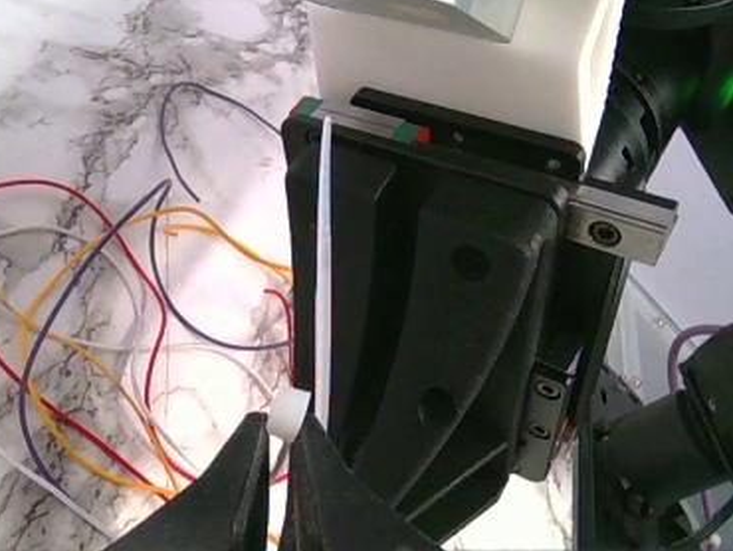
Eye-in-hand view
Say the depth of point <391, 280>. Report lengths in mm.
about 161 mm
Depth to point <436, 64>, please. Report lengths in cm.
about 15.0 cm
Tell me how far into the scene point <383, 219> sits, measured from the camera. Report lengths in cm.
about 15.4 cm
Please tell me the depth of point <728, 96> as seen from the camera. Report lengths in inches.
about 8.7 in
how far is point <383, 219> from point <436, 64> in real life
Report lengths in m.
about 0.030 m
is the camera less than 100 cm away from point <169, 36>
yes
